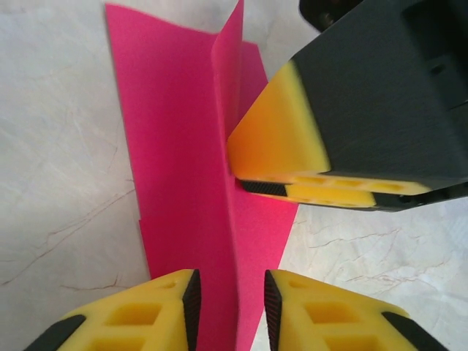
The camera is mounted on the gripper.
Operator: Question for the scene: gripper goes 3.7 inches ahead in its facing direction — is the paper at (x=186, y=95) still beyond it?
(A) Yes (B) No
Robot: (B) No
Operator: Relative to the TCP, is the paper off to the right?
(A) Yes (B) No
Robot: (B) No
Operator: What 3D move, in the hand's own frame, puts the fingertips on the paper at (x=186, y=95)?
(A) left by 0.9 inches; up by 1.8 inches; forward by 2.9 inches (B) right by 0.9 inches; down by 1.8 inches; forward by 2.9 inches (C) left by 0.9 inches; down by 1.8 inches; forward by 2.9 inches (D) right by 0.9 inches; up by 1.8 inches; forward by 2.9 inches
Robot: (A) left by 0.9 inches; up by 1.8 inches; forward by 2.9 inches
